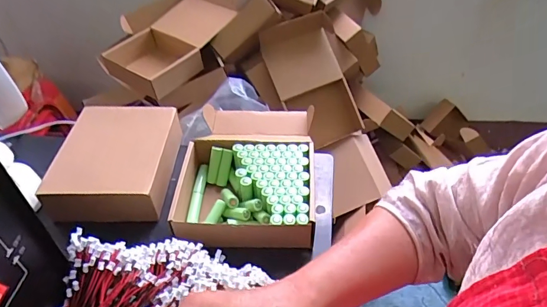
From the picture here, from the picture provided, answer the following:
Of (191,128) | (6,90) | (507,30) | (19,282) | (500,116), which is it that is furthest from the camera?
(500,116)

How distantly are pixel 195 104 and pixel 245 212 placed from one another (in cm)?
52.5

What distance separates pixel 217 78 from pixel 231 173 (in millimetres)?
399

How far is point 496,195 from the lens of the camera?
0.976 feet

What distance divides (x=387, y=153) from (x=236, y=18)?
55.0 centimetres

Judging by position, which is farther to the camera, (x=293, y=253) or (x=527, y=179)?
(x=293, y=253)

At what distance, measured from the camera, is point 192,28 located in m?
1.178

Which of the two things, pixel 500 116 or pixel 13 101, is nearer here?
pixel 13 101

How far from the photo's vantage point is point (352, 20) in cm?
116.3

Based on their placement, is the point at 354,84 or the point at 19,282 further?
the point at 354,84

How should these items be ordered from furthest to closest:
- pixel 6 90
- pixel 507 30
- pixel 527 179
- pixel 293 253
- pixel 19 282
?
pixel 507 30 > pixel 293 253 > pixel 6 90 > pixel 19 282 > pixel 527 179

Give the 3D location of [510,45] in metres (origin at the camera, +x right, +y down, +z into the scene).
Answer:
(0.710, -0.324, 1.180)

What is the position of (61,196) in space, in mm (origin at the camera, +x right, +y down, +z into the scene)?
(-248, 50, 507)

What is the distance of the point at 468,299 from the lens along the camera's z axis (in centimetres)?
26.9

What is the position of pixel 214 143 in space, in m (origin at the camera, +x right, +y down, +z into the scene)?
(-0.079, -0.014, 0.567)

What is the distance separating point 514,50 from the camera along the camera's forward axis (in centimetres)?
120.1

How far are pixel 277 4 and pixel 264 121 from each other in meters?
0.511

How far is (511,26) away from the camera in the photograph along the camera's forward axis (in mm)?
1112

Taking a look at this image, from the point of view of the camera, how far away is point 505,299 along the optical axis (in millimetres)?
232

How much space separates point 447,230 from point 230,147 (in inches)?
12.09

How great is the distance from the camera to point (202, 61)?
994mm

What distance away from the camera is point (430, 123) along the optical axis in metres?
1.442

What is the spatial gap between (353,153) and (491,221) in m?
0.692
